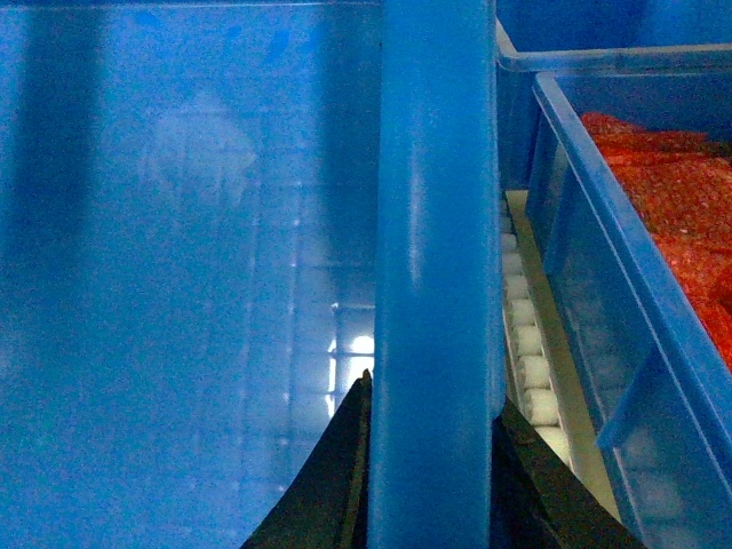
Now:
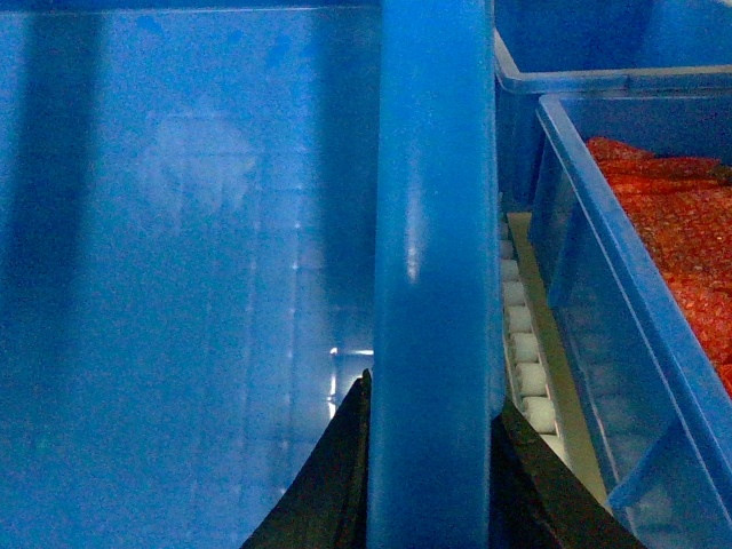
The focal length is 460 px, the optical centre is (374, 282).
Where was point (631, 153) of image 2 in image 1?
[623, 128]
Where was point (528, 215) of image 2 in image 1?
[526, 192]
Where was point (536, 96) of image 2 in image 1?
[533, 74]
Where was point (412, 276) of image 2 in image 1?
moved
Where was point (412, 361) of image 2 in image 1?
moved
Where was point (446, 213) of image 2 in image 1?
moved
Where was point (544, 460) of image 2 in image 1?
on the gripper
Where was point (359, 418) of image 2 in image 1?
on the gripper
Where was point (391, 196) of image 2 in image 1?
moved
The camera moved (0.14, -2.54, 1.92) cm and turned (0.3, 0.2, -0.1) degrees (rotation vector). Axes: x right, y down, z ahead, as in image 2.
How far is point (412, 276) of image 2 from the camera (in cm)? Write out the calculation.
Same point in image 1: it moved, so can't triangulate
Depth by eye ≈ 6.8 cm
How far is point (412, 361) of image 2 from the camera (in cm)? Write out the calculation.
Same point in image 1: it moved, so can't triangulate
Depth by eye ≈ 6.7 cm
